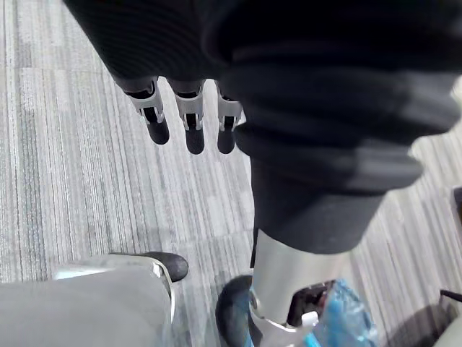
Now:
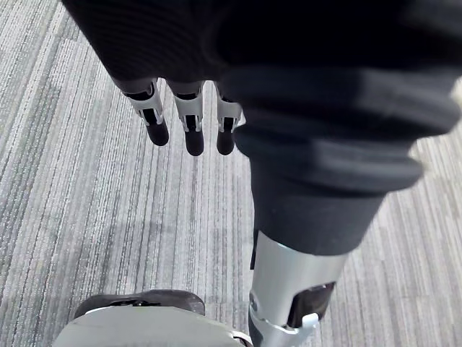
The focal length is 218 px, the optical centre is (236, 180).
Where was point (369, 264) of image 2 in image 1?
hidden
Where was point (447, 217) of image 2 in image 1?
hidden
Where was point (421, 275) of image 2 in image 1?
hidden
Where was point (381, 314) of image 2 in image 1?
hidden
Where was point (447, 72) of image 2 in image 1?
on the gripper
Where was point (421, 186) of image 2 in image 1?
hidden
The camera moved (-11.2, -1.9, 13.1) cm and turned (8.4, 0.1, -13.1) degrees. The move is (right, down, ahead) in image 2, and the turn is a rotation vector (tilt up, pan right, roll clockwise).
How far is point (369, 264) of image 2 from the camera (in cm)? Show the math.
Same point in image 1: hidden, so can't triangulate
Depth by eye ≈ 52.9 cm
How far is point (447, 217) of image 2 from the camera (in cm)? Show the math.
Same point in image 1: hidden, so can't triangulate
Depth by eye ≈ 74.4 cm
